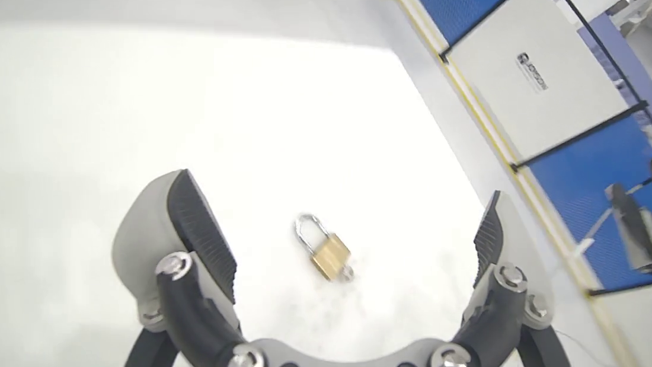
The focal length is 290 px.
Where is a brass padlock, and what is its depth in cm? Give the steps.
Location: (330, 258)
Opposite edges: (297, 217), (351, 280)
Apparent size = sqrt((351 - 297)**2 + (280 - 217)**2) = 83 px
True size ~ 9.9 cm
Distance from the camera = focal length * true size / apparent size = 290 * 9.9 / 83 = 34.6 cm
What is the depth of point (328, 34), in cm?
191.1
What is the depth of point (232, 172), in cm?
30.0
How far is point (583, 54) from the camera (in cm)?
218.6
